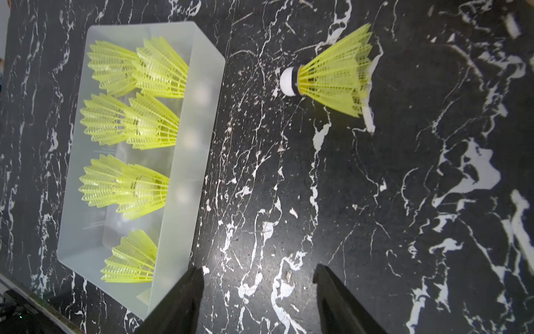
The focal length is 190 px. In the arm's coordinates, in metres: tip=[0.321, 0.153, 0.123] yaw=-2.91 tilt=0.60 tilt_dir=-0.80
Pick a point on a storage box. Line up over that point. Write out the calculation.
Storage box: pixel (192, 162)
Where the gripper would land: (295, 224)
Error right in the image ≈ -0.110 m
Error up in the image ≈ 0.063 m
Image right, in the arm's axes = (cos(yaw), sin(yaw)) = (cos(-2.91), sin(-2.91)) = (-0.973, -0.230)
Image up, in the arm's axes = (-sin(yaw), cos(yaw)) = (0.230, -0.973)
Move = error right · image right + error up · image up = -0.110 · (-0.973, -0.230) + 0.063 · (0.230, -0.973) = (0.122, -0.036) m
Goal = tip + move = (0.321, 0.153) + (0.122, -0.036) = (0.443, 0.117) m
Length of the move = √(0.122² + (-0.036)²) = 0.127 m
Lined up before moving (within 0.02 m)? 0.127 ≥ 0.02, so no
